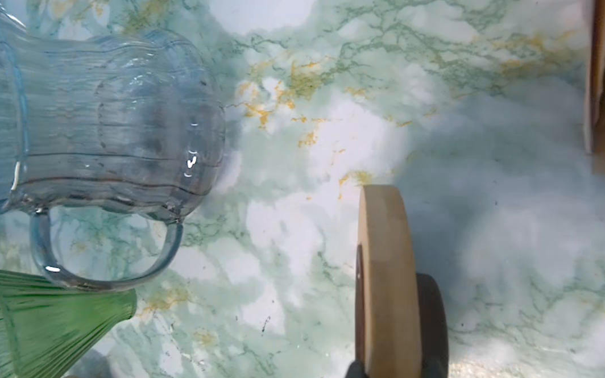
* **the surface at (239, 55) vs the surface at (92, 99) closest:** surface at (92, 99)
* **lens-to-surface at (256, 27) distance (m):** 0.22
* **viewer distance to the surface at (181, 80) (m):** 0.22
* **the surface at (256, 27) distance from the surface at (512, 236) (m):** 0.17
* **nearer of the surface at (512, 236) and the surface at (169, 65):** surface at (512, 236)
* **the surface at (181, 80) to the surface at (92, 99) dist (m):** 0.04
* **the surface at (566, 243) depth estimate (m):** 0.12
